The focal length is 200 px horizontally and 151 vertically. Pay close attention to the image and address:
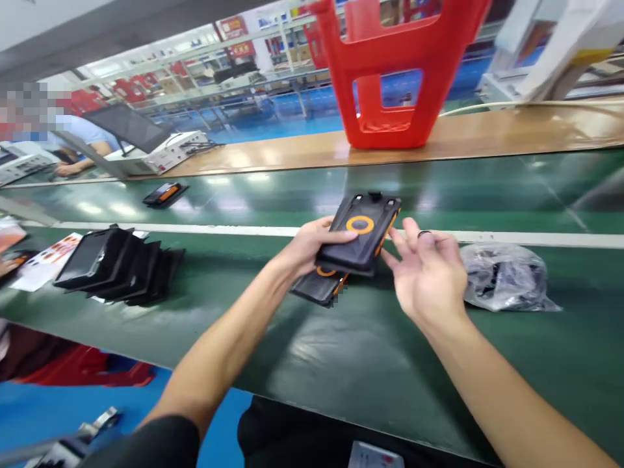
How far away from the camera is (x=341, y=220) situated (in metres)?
0.33

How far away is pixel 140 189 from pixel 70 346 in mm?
1091

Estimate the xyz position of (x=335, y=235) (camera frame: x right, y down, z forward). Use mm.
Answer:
(33, 3, 293)

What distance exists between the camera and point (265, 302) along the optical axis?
0.954 ft

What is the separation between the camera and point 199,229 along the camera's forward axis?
65.5 cm

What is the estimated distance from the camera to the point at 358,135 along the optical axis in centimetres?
76.6

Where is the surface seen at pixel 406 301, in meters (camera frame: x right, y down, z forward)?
(0.117, 0.112, 0.254)

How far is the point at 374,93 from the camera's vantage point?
847 mm

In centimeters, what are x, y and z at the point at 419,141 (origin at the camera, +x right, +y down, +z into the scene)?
(37.3, -42.4, 71.5)

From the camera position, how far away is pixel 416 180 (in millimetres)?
820

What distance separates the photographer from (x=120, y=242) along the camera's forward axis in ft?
1.50

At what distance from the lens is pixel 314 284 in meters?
0.41

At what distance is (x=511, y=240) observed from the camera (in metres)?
0.42
